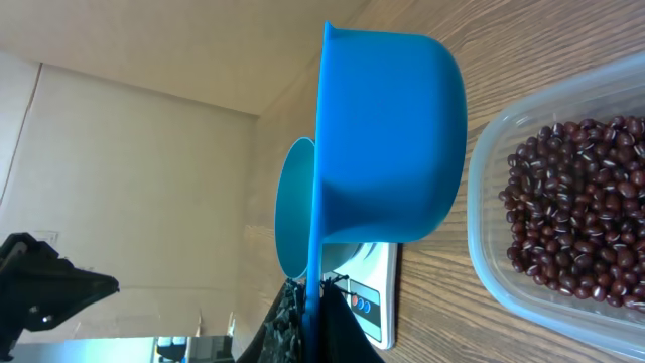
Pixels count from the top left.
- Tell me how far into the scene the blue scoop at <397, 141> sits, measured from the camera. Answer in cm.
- 9.2 centimetres
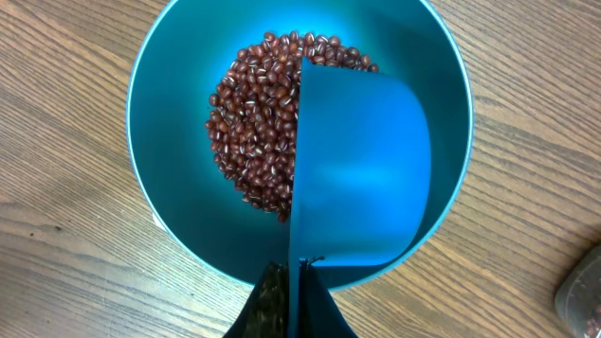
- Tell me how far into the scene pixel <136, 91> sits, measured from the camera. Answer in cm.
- 15.1 centimetres
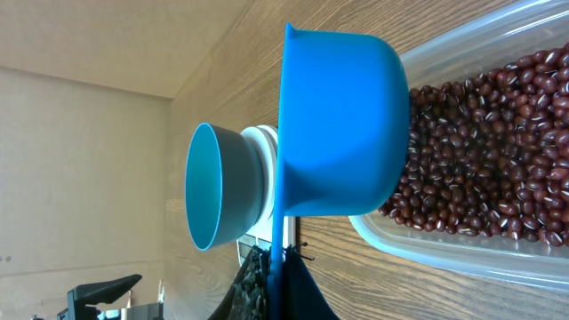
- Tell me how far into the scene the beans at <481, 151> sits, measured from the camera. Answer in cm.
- 16.7 centimetres
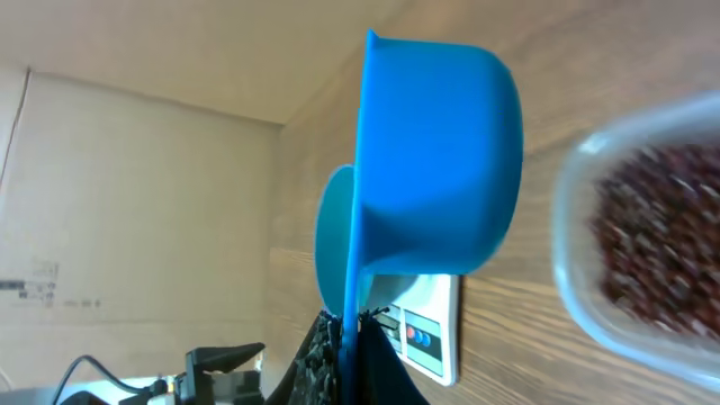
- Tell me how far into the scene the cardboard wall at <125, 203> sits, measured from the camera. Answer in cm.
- 92.9 centimetres
